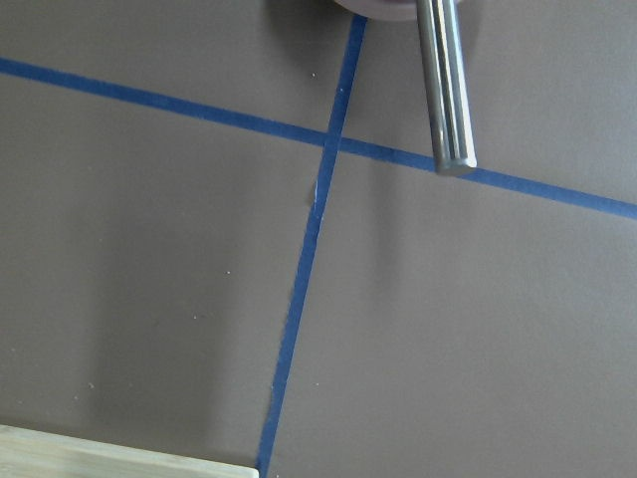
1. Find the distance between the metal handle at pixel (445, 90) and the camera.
Around 21.2cm
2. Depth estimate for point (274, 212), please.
Around 32.0cm
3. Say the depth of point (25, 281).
Around 31.5cm
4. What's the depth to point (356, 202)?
Around 32.3cm
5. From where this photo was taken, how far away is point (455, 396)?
Around 33.2cm
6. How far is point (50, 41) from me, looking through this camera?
Around 30.9cm
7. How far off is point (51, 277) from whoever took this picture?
Around 31.6cm
